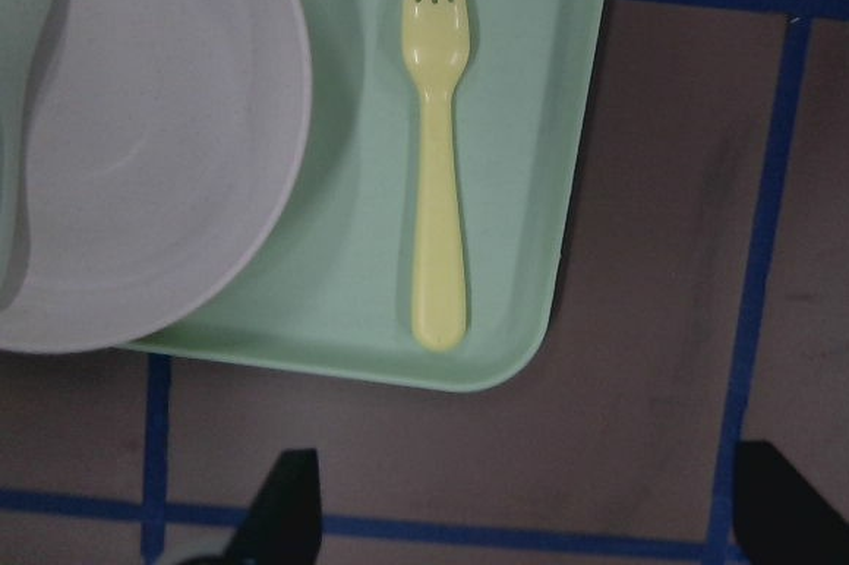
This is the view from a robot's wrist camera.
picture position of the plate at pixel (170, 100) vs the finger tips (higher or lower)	higher
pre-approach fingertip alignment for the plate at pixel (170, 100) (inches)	left 5.2, up 3.6
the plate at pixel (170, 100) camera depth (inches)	10.5
